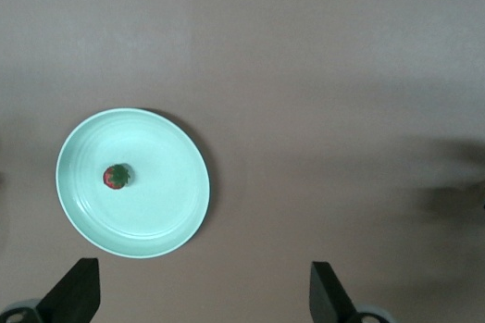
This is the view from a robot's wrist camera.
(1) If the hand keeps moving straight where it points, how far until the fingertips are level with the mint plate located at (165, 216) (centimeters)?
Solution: Measured along the approach axis, the fingertips are short of the mint plate located at (165, 216) by 30.7 cm.
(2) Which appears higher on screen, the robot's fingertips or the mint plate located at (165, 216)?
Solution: In the picture, the mint plate located at (165, 216) appears higher than the robot's fingertips.
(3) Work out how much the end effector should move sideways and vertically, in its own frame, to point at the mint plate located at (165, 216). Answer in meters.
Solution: Aligning the claw with the mint plate located at (165, 216) in the end effector's frame takes 0.073 m left and 0.058 m down.
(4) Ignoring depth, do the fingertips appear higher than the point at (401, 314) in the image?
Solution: Yes.
